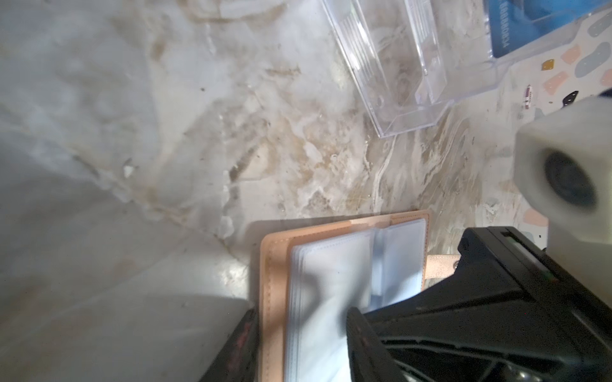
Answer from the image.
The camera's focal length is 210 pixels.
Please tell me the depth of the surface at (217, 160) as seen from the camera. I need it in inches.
3.2
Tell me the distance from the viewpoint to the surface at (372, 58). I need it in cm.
12.9
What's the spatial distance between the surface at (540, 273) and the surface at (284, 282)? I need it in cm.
12.3
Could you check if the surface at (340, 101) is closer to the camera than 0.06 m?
Nope
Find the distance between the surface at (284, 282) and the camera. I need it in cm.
10.0
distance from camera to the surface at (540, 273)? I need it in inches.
4.1
